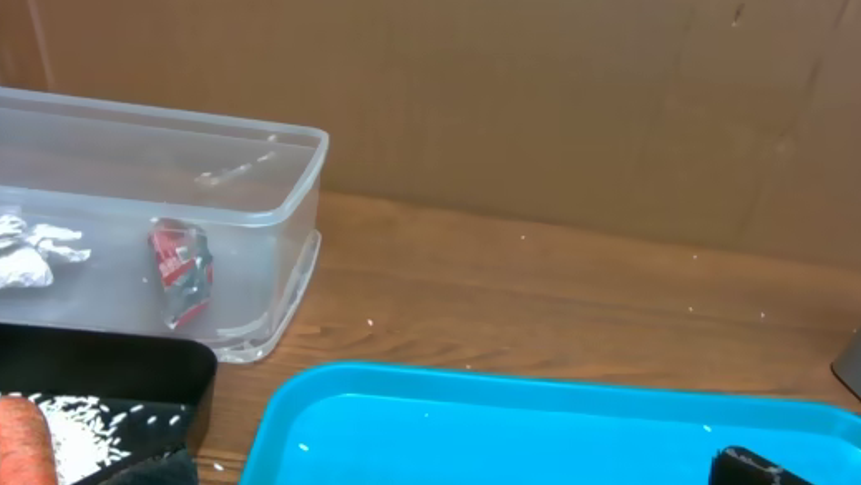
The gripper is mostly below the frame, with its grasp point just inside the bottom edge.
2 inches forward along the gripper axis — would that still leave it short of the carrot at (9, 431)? Yes
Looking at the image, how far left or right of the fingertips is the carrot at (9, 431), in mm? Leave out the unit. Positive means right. -204
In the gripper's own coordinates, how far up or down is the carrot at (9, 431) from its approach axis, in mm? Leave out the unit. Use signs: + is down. 99
